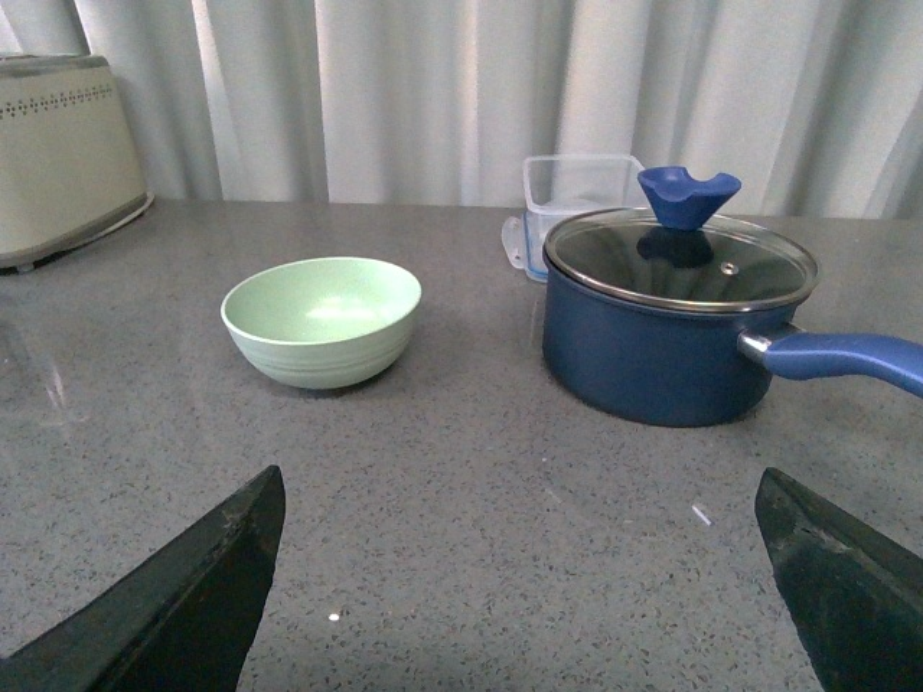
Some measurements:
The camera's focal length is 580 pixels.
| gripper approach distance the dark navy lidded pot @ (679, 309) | 20.5 cm |
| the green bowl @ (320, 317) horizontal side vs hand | left |
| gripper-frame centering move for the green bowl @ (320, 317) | left: 12.1 cm and down: 13.3 cm |
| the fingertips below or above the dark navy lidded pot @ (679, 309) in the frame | below |
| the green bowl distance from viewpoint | 45.3 cm |
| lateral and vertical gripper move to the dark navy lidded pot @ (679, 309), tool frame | right: 10.9 cm and down: 6.5 cm |
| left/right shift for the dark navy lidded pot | right: 10.9 cm |
